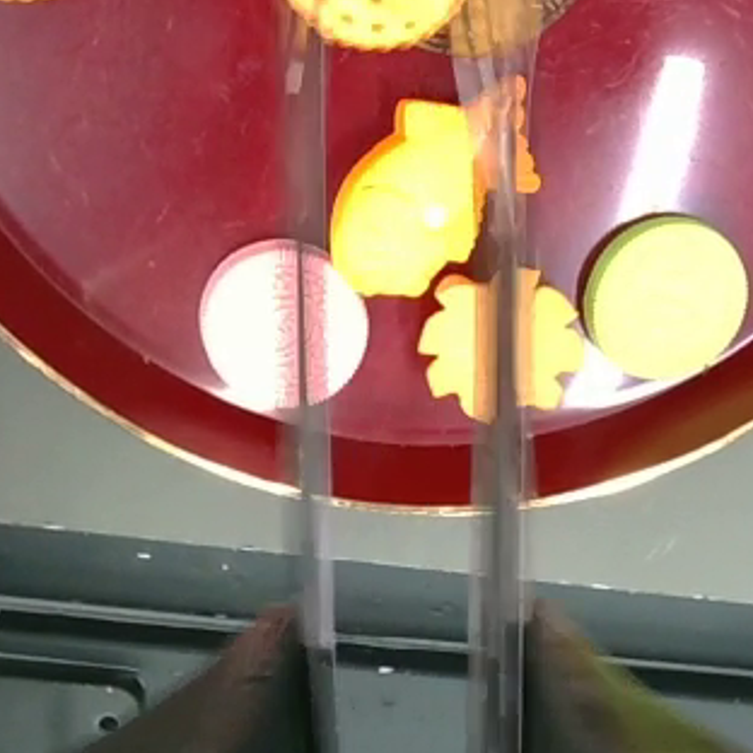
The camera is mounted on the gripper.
Reading the image from left to right, which do you come to first, the pink round at (x=276, y=324) or the orange flower at (x=546, y=346)? Return JSON.
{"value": "the pink round"}
To move the view from the green round at (x=664, y=298) over to the pink round at (x=276, y=324), should the frame pan left or right? Return JSON.
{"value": "left"}
Does the orange flower at (x=546, y=346) come before or after the image centre in a left-to-right scan? Return JSON.
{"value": "after"}
